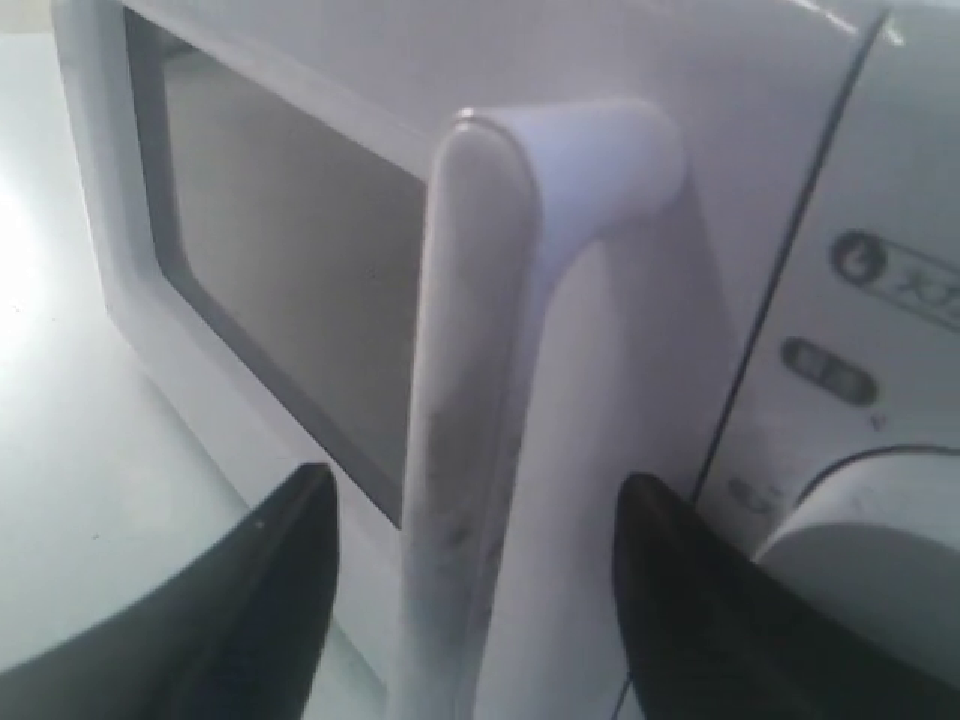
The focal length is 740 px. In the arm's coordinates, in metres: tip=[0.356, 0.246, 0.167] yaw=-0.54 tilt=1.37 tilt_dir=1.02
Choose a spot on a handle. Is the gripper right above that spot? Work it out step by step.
Handle: pixel (480, 300)
Spot straight below the gripper: (474, 524)
Error right in the picture ≈ -0.003 m
Error up in the picture ≈ 0.007 m
Picture right, in the arm's axes = (cos(yaw), sin(yaw)) = (cos(-0.54), sin(-0.54)) = (0.858, -0.514)
Picture up, in the arm's axes = (-sin(yaw), cos(yaw)) = (0.514, 0.858)
Move = error right × picture right + error up × picture up = -0.003 × (0.858, -0.514) + 0.007 × (0.514, 0.858) = (0.001, 0.008) m
Target = tip + move = (0.356, 0.246) + (0.001, 0.008) = (0.357, 0.254) m
Distance to move = √(0.001² + 0.008²) = 0.008 m
Lined up (within 0.02 m)? 0.008 < 0.02, so yes
